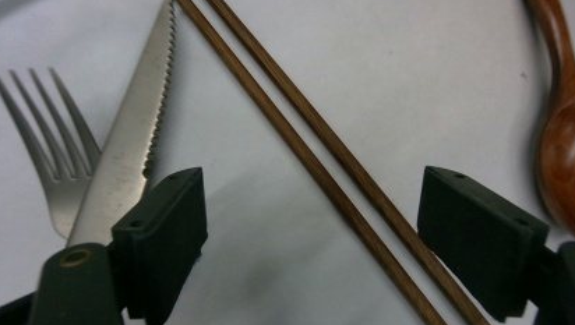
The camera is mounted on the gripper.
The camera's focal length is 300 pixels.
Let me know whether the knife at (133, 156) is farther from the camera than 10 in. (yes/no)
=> no
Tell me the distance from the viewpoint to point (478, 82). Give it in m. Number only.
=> 0.140
